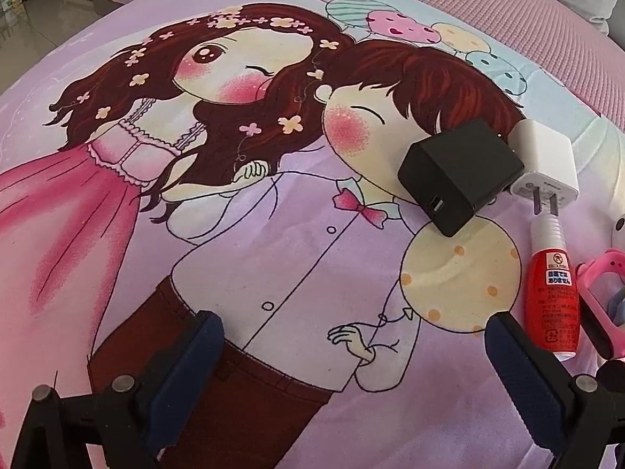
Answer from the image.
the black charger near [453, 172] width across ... 40 millimeters
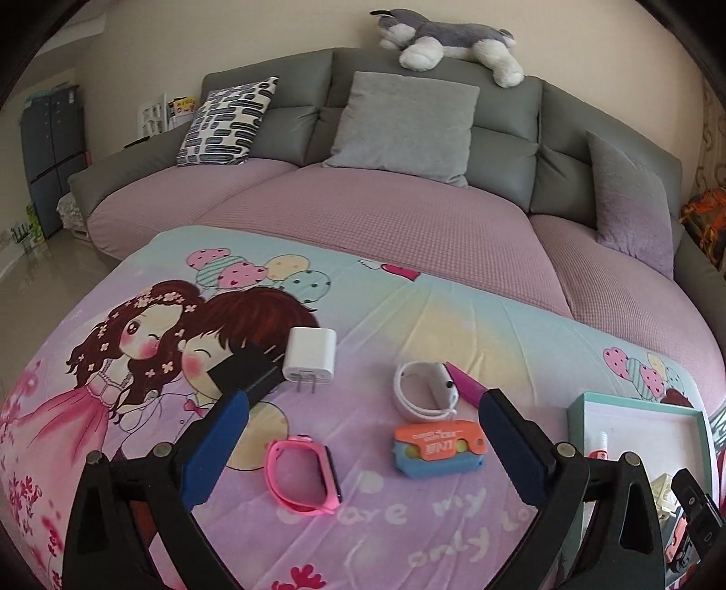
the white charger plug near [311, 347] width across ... 42 millimeters
